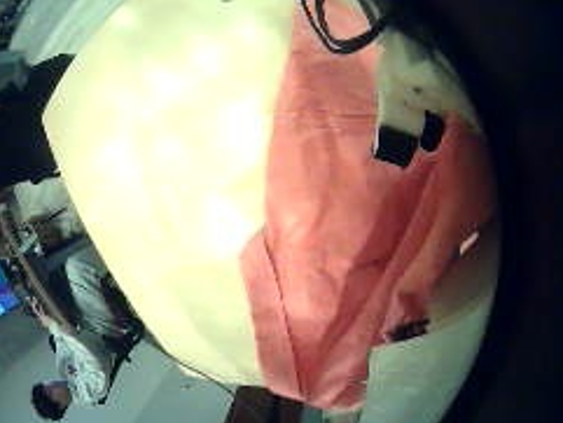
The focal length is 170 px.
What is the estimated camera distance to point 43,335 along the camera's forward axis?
30.0cm

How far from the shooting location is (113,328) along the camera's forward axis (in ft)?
1.74

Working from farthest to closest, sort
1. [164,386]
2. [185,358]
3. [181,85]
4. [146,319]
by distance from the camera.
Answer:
[164,386] > [185,358] > [146,319] > [181,85]

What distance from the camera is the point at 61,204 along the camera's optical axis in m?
0.82

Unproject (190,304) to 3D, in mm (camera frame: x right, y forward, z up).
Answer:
(-133, 232, -154)

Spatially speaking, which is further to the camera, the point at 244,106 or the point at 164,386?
the point at 164,386

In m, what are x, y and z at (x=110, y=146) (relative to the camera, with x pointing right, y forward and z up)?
(-0.207, 0.149, 0.101)

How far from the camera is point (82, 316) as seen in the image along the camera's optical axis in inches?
15.58

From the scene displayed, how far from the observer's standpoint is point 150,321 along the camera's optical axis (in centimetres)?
25.3

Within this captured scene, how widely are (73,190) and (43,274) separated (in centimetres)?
81.9

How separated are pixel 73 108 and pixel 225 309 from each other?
0.41m

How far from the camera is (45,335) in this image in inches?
12.89

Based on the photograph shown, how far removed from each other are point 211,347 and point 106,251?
288 mm

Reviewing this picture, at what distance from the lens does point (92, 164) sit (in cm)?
15.1

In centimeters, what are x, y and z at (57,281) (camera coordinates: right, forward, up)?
(-114.0, 33.9, -37.7)

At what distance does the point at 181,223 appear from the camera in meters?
0.19

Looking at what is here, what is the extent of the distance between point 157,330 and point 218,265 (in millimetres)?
268

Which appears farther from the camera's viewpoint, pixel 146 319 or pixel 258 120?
pixel 146 319

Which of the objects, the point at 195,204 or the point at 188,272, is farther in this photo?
the point at 188,272

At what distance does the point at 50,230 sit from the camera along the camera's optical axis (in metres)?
0.83

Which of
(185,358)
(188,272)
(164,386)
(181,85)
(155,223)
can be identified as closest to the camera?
(181,85)

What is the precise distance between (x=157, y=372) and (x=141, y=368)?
0.675 feet

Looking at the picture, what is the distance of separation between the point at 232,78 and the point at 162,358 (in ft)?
8.01
